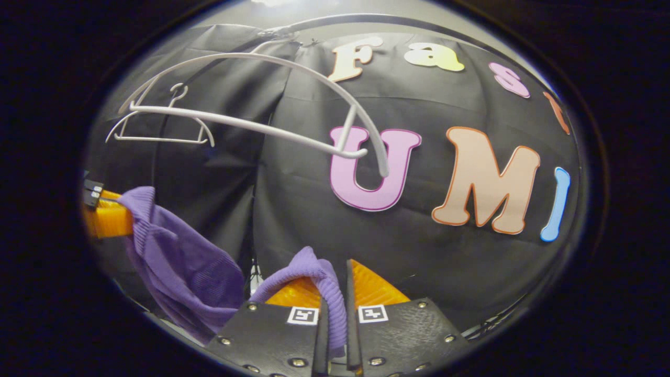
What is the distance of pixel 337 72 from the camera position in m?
0.538

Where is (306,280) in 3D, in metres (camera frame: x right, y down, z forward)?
(-0.021, 0.069, 0.099)

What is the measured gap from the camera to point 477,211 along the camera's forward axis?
1.072 feet

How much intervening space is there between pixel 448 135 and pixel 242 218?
0.873 metres

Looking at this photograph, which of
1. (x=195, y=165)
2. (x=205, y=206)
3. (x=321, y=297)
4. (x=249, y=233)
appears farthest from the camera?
(x=249, y=233)

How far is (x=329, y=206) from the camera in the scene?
55.3 cm

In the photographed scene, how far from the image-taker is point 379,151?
0.163 meters

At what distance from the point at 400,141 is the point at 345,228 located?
346 millimetres

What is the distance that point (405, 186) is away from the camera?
1.419 ft

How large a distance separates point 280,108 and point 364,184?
551 mm

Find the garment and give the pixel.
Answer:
(183,267)

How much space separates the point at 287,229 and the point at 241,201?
27.4cm

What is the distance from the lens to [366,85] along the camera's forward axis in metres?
0.476

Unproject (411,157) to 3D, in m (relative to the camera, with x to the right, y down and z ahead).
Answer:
(0.207, -0.109, 0.417)

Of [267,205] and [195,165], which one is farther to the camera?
[267,205]

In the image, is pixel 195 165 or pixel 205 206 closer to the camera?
pixel 195 165

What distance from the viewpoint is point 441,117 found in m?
0.358

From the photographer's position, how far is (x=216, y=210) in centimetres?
57.9
